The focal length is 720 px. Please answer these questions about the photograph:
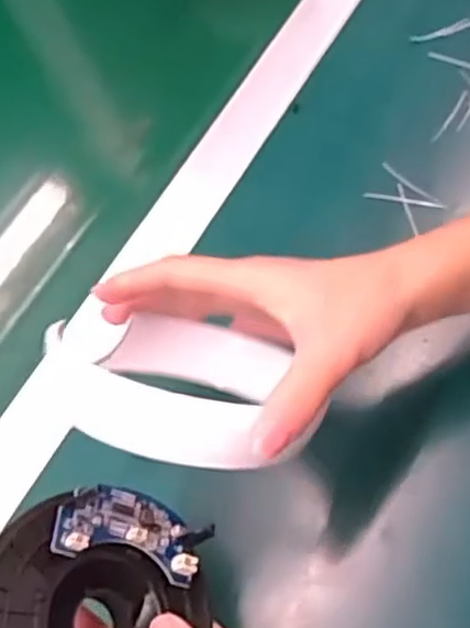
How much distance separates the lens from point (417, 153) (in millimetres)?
471

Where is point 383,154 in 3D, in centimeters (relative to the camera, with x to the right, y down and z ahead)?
(10.3, -10.7, 47.7)

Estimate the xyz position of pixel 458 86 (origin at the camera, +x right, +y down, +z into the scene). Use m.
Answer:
(0.158, -0.159, 0.487)

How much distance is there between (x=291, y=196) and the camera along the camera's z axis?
1.583ft

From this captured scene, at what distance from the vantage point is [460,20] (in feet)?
1.697

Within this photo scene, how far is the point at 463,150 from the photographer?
0.467 metres

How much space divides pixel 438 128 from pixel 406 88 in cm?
4.1

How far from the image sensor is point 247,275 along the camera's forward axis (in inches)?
11.83

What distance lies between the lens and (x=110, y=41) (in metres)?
1.029

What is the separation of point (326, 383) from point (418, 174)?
24.5 centimetres

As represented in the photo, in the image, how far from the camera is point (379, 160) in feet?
1.555

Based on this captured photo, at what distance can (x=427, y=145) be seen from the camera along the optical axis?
1.553 ft

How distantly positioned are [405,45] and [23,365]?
768mm

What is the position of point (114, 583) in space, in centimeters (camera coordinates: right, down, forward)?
(-4.6, 10.9, 29.8)

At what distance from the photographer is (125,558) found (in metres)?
0.303
